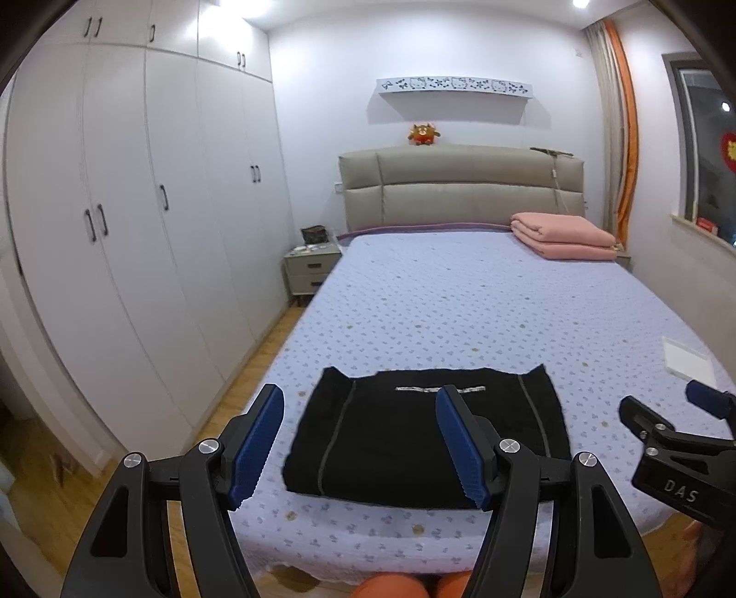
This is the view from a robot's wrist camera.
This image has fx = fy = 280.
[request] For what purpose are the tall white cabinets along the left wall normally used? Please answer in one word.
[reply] Storage
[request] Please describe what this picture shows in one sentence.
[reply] The picture shows a bedroom in which a black fabric item lies on a patterned bedspread in front of black gripper jaws with blue pads.
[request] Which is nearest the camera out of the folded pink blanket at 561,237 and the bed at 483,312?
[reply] bed
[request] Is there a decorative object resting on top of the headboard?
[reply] Yes, there is.
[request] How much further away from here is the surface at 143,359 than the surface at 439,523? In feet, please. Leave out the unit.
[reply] 1.8
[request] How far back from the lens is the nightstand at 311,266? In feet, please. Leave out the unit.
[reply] 7.0
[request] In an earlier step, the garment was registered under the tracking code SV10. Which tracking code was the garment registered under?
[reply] The garment was registered under the tracking code SV10.
